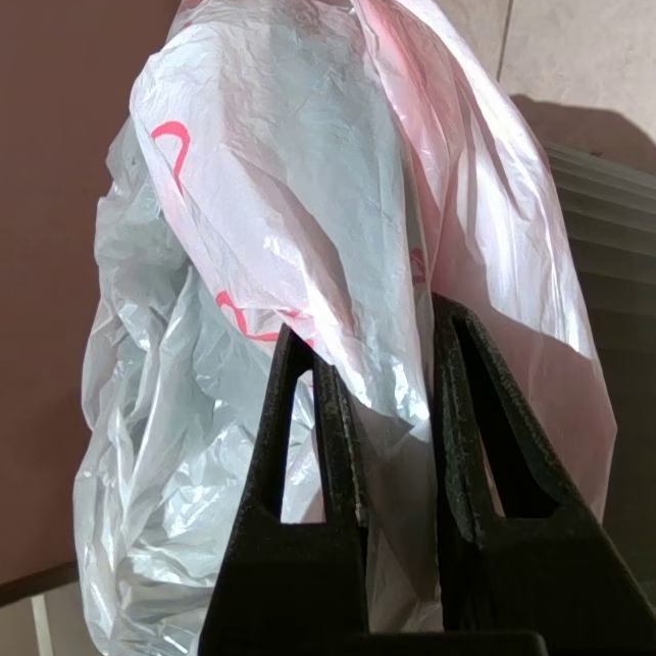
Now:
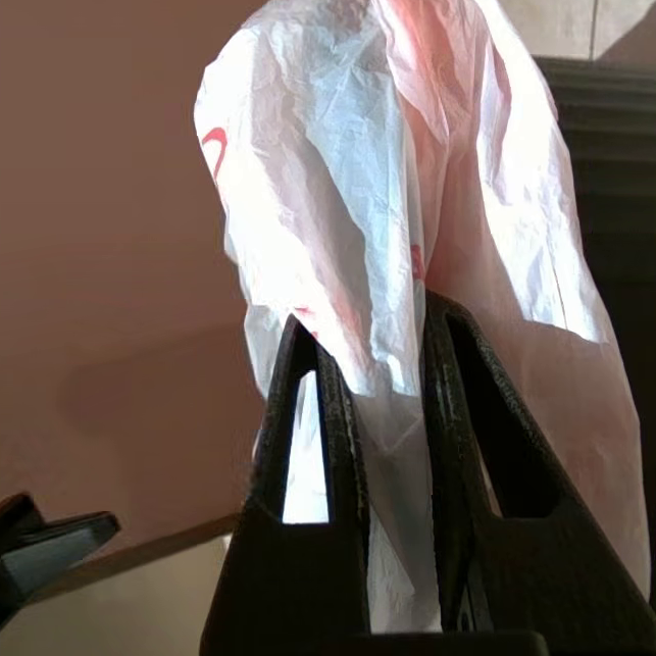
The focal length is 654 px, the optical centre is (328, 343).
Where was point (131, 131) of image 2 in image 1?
[52, 157]
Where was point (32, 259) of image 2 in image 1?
out of view
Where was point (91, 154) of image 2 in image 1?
[3, 173]
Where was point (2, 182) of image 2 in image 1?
out of view
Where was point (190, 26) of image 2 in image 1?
[134, 66]
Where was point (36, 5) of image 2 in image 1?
out of view
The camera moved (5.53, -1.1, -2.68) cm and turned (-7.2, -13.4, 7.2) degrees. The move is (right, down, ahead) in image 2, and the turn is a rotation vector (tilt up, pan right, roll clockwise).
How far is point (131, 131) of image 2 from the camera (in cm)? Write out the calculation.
Match in image 1: (52, 157)
Lens distortion: small
Without the rotation = (52, 157) rotated by (7.2, 13.4, -7.2) degrees = (186, 108)
Disparity in x = 186 - 131 = 55 px
Pixels from centre = 186 - 328 = -142 px
Depth = (focal length * move right - pixels from centre * move ahead) / disparity = (654 * 5.53 - (-142) * (-2.68)) / 55 = (3616.62 - 380.56) / 55 = 3236.06 / 55 = 58.8 cm
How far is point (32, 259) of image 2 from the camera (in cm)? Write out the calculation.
Match in image 1: out of view, so can't triangulate
Depth by eye ≈ 56.3 cm
